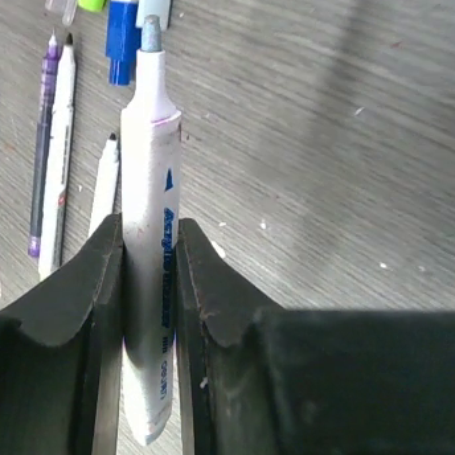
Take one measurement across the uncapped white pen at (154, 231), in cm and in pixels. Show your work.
True size ≈ 1.2 cm
Edge pixels: (122, 231), (177, 231)
Apparent size = 177 - 122 = 55 px
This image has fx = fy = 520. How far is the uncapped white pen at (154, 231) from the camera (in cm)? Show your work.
Distance from the camera = focal length * true size / apparent size = 520 * 1.2 / 55 = 11.3 cm
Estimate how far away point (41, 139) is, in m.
0.266
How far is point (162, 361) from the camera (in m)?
0.124
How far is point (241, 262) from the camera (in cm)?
20.6
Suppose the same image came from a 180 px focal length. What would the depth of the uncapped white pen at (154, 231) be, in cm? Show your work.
Distance from the camera = focal length * true size / apparent size = 180 * 1.2 / 55 = 3.9 cm
